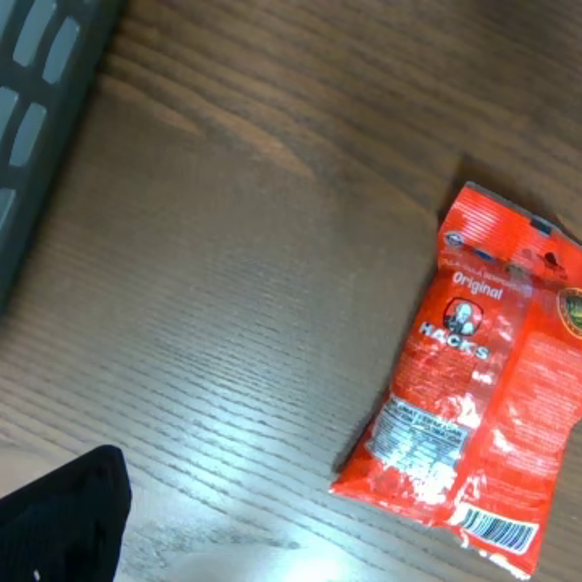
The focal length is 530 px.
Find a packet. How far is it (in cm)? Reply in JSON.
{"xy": [531, 312], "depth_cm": 24.4}
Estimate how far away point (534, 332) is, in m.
0.243
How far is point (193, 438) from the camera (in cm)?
27.3
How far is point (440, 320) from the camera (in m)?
0.246
